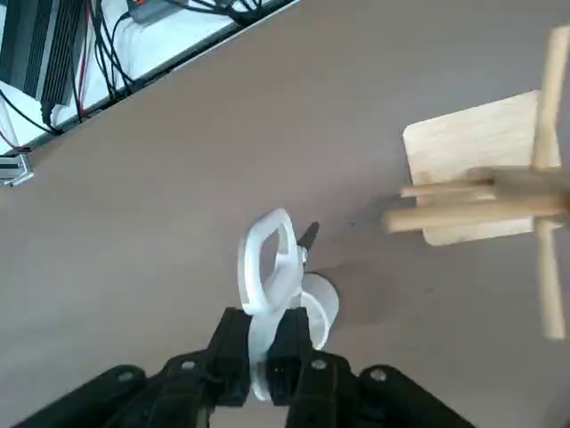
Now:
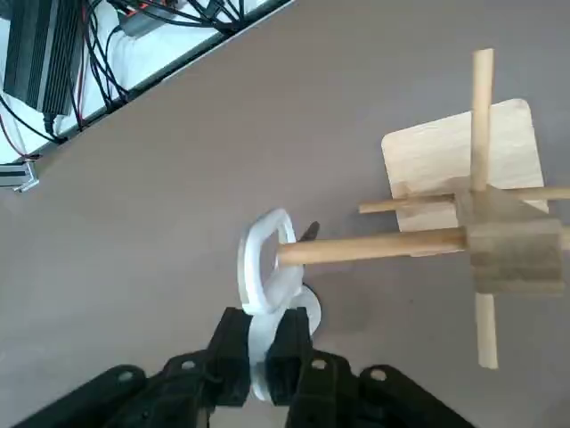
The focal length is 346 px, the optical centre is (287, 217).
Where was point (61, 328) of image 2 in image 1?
[57, 328]
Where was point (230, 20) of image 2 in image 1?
[246, 10]
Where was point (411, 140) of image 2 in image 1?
[434, 130]
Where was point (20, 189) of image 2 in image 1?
[11, 183]
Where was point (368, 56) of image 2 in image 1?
[390, 48]
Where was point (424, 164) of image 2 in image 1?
[446, 154]
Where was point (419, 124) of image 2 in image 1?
[440, 115]
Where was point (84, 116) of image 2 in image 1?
[84, 106]
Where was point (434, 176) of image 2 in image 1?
[456, 165]
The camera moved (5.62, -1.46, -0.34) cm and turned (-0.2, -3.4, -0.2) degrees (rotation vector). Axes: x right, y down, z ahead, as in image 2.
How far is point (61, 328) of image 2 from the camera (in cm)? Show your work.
Match in image 1: (57, 328)
Lens distortion: small
With the camera's turn undone = (57, 328) rotated by (0.2, 3.4, 0.2) degrees = (85, 322)
Shift in x = 85 - 61 = 24 px
Pixels from centre = 85 - 287 = -202 px
Depth = (focal length * move right - pixels from centre * move ahead) / shift = (346 * 5.62 - (-202) * (-0.34)) / 24 = (1944.52 - 68.68) / 24 = 1875.84 / 24 = 78.2 cm
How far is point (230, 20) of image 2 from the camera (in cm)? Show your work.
Match in image 1: (246, 10)
Lens distortion: small
With the camera's turn undone = (246, 10) rotated by (0.2, 3.4, 0.2) degrees = (267, 9)
Shift in x = 267 - 230 = 37 px
Pixels from centre = 267 - 287 = -20 px
Depth = (focal length * move right - pixels from centre * move ahead) / shift = (346 * 5.62 - (-20) * (-0.34)) / 37 = (1944.52 - 6.8) / 37 = 1937.72 / 37 = 52.4 cm
